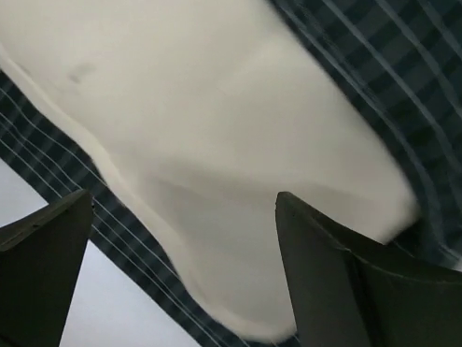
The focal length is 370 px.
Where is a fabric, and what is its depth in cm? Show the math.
Location: (158, 62)
Edges: (99, 169), (278, 17)
Apparent span = sqrt((278 - 99)^2 + (169 - 17)^2) = 235 px
Real span ≈ 12.7 cm
Depth = focal length * real span / apparent span = 370 * 12.7 / 235 = 20.0 cm
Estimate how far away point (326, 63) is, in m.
0.183
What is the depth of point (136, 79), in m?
0.192
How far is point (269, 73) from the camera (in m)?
0.185
